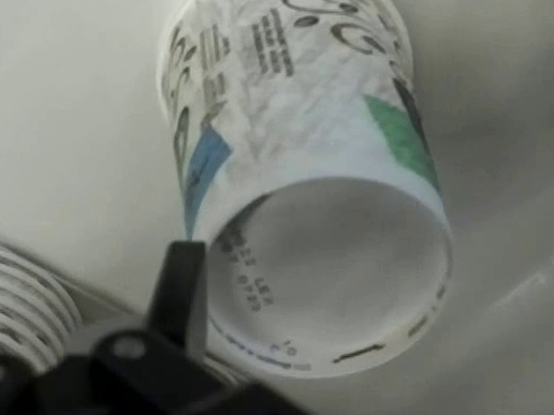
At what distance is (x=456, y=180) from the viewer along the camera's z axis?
34.0cm

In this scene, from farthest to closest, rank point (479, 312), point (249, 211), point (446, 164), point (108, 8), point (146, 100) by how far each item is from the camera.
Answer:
point (479, 312) > point (446, 164) > point (146, 100) > point (108, 8) > point (249, 211)

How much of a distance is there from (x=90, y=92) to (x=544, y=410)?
0.291m

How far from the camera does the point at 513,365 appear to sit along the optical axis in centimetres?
40.6

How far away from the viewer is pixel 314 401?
16.07 inches

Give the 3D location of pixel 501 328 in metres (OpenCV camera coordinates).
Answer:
(0.110, 0.059, 0.391)

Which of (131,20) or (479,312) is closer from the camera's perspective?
(131,20)

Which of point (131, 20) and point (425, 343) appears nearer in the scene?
point (131, 20)

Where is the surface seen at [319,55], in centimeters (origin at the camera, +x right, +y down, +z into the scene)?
(1.1, -4.1, 20.9)

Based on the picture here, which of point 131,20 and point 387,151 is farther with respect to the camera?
point 131,20

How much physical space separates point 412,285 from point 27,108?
0.591ft

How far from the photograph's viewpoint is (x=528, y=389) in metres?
0.417

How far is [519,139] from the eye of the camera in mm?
330

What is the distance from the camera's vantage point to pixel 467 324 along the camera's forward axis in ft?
1.273

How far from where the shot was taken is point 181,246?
152 mm

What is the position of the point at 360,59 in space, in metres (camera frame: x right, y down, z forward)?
(0.022, -0.040, 0.211)

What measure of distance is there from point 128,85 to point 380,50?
0.117 meters

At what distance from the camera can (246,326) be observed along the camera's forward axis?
0.631ft

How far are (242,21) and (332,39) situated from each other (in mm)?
30

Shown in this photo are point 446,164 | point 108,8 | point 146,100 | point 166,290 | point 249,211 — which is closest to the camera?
point 166,290

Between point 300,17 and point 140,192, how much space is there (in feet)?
0.432

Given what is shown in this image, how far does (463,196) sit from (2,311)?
19.7 centimetres

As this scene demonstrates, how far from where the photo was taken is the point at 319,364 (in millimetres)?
198
